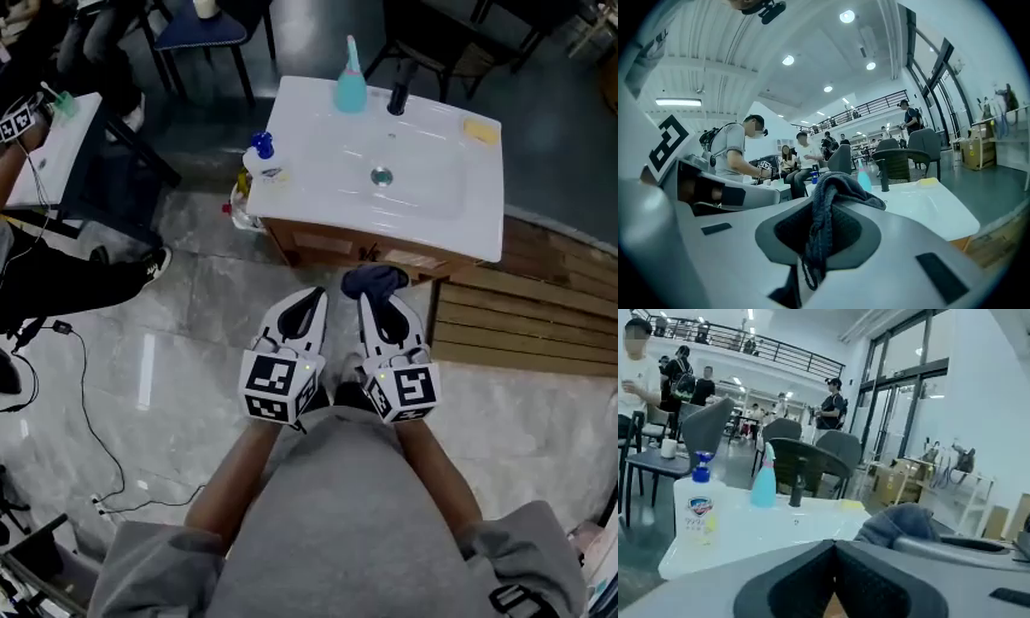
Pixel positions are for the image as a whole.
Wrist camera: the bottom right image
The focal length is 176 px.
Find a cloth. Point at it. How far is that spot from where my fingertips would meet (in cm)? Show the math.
Where the fingertips would meet: at (844, 535), depth ≈ 11.0 cm
Cloth: at (897, 525), depth ≈ 14.0 cm
Ahead = object depth - fingertip depth = 14.0 - 11.0 = 3.0 cm
Right of the fingertips ≈ 4.7 cm
Down from the fingertips ≈ 0.8 cm
Distance = sqrt(ahead^2 + right^2 + down^2) = sqrt(3.0^2 + 4.7^2 + 0.8^2) = 5.6 cm
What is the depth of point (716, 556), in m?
0.281
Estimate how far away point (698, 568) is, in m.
0.233
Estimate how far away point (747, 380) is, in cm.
504.3
